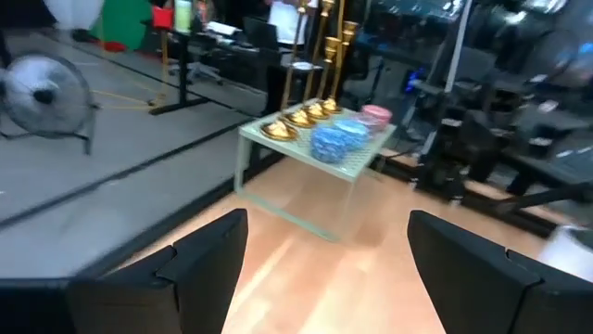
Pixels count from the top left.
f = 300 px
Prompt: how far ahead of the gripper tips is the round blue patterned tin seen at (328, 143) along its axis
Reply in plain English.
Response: Only counting the approach direction, the round blue patterned tin seen at (328, 143) is forward of the fingertip plane by 358 millimetres.

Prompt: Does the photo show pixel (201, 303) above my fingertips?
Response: No.

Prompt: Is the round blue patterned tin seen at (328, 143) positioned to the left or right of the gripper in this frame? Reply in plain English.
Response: For alignment with the round blue patterned tin seen at (328, 143), the direction of travel is right.

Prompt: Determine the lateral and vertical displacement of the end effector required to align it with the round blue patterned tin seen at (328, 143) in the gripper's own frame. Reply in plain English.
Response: The sideways and vertical offset from the gripper's axis to the round blue patterned tin seen at (328, 143) is 34 millimetres right and 65 millimetres down.

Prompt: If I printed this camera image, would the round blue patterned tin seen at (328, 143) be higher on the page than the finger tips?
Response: Yes.

